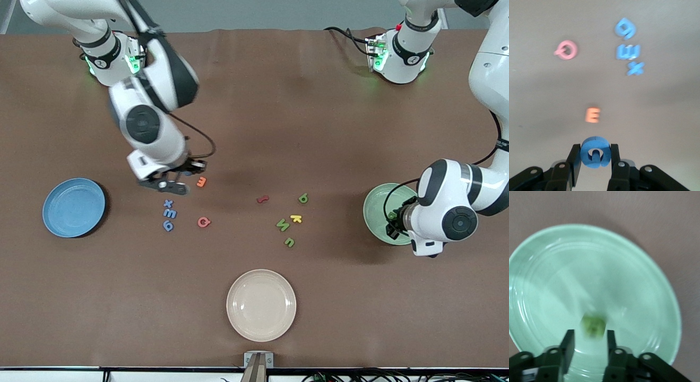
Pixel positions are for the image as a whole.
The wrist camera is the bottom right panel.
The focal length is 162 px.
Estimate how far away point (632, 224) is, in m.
0.15
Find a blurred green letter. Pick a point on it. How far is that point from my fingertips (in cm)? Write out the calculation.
Where the fingertips would meet: pixel (590, 344), depth ≈ 16.4 cm
Blurred green letter: pixel (593, 326), depth ≈ 17.9 cm
Ahead = object depth - fingertip depth = 17.9 - 16.4 = 1.5 cm
Right of the fingertips ≈ 0.3 cm
Down from the fingertips ≈ -1.6 cm
Total distance = √(ahead² + right² + down²) = √(1.5² + 0.3² + (-1.6)²) = 2.2 cm
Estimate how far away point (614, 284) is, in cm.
16.9
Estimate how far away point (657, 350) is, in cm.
16.9
